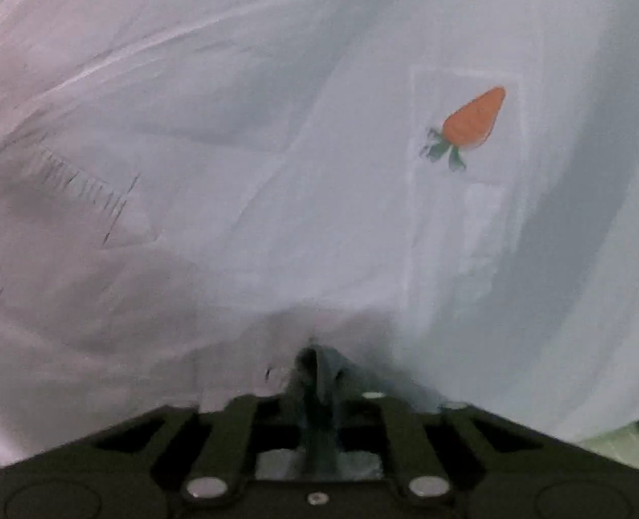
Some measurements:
Camera-to-point at (x=105, y=149) range, in cm? -> 23.1cm
What's the z-distance of the point at (x=622, y=104) from the camera, in cm? -> 23.3cm
camera to the point at (x=146, y=56) distance pls
Report lengths in cm. -> 21.5cm
What is the distance between the point at (x=622, y=104) and the point at (x=293, y=122), measured point to point, in cm? -> 28.8cm
Of the point at (x=293, y=122) and the point at (x=326, y=314), which lies nearer to the camera? -> the point at (x=293, y=122)
Which is farther out, the point at (x=303, y=503) or the point at (x=117, y=38)? -> the point at (x=117, y=38)
How far off is the point at (x=146, y=56) from the point at (x=105, y=149), in cm? -> 7.2cm
Give the 3D distance separating the point at (x=303, y=503) and the point at (x=117, y=38). Report lengths in cm. -> 29.0cm
